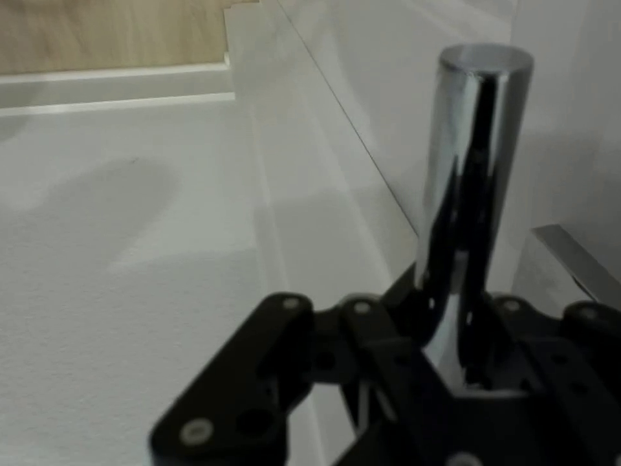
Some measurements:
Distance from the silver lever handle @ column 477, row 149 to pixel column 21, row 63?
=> about 1.111m
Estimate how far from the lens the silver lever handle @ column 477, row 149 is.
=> about 0.100m
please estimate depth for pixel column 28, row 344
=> about 0.434m
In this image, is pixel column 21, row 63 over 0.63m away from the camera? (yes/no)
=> yes
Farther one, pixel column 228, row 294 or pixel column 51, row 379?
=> pixel column 228, row 294
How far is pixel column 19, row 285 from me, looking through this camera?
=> about 0.499m
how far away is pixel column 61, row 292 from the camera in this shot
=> about 0.487m
